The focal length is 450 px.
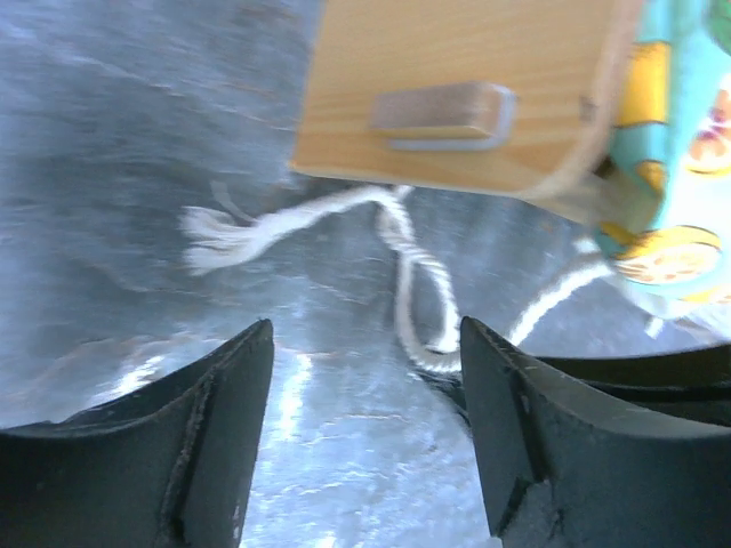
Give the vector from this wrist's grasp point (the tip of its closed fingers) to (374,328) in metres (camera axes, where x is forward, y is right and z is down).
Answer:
(0.061, 0.003, 0.005)

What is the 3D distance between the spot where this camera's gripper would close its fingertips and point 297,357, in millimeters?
50

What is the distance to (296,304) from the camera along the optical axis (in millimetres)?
180

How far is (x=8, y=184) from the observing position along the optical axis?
11.7 centimetres

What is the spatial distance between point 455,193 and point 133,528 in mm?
193

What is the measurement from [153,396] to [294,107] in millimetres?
114

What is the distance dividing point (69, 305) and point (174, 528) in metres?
0.086

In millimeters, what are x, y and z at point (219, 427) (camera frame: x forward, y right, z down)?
(96, -33, 33)

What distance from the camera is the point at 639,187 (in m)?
0.087

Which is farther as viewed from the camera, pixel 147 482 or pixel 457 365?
pixel 457 365

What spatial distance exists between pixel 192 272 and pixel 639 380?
0.168m

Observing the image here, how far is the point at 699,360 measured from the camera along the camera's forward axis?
0.162 meters

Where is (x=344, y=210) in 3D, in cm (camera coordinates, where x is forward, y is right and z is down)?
(18.5, -1.2, -2.7)

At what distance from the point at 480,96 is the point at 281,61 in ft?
0.305

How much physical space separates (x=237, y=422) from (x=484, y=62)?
0.103m

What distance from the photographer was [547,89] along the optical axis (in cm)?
8.9

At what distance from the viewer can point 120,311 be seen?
140 mm

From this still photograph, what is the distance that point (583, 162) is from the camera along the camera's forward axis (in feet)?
0.281

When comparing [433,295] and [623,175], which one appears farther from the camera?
[433,295]

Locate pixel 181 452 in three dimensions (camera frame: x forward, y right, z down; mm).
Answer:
(77, -33, 31)

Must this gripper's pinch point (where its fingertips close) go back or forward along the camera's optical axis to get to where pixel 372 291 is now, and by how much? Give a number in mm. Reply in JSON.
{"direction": "forward", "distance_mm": 56}

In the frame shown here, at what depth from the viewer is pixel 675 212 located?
0.280 feet

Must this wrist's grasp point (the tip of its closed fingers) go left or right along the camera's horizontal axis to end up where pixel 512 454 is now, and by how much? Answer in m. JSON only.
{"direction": "right", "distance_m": 0.033}

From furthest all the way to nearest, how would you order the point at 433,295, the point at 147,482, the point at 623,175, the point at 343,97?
the point at 433,295, the point at 343,97, the point at 623,175, the point at 147,482

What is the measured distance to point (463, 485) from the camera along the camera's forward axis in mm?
289

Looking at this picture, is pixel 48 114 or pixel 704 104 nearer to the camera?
pixel 704 104

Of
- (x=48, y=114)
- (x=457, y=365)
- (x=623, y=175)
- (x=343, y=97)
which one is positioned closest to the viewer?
(x=623, y=175)
